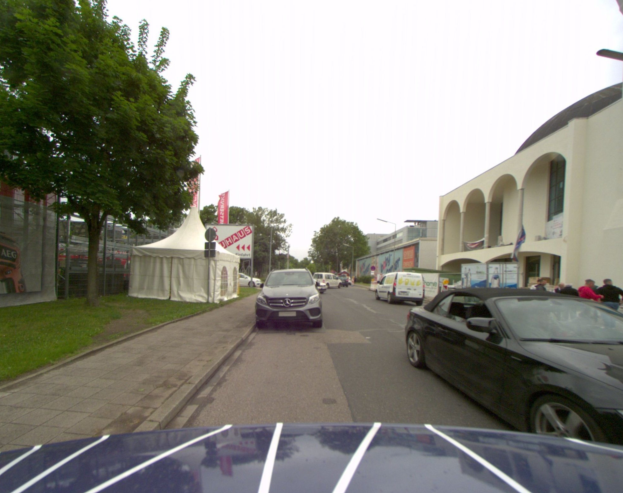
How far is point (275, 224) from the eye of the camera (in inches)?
3007

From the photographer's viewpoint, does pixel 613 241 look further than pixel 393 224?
No

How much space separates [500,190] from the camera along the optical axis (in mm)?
32813

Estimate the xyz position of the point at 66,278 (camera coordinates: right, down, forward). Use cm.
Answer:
(-925, 117, 983)

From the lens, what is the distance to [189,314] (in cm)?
922

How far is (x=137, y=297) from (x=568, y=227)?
83.3ft

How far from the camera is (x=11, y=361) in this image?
395 centimetres

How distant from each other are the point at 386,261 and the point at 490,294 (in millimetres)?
43248

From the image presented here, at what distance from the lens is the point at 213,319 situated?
30.9 feet

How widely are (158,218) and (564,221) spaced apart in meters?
23.8

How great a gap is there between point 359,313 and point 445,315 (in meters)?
7.64

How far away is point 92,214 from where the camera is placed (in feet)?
26.7

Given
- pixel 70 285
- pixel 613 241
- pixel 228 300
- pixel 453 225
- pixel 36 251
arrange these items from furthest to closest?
pixel 453 225 → pixel 613 241 → pixel 228 300 → pixel 70 285 → pixel 36 251

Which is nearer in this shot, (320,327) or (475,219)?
(320,327)

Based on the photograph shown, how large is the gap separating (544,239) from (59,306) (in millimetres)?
30432

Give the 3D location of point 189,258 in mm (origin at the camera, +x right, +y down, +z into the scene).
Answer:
(-5454, 521, 12249)

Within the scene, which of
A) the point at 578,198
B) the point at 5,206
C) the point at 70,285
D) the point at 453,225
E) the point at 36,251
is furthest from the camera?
the point at 453,225

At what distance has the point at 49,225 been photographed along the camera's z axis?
30.1 feet

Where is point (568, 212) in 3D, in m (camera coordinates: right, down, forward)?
(15.87, -1.96, 20.55)

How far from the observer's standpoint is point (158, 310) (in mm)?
9788

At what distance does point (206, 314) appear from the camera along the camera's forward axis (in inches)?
396

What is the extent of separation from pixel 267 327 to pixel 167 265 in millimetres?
6942

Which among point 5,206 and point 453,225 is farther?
point 453,225
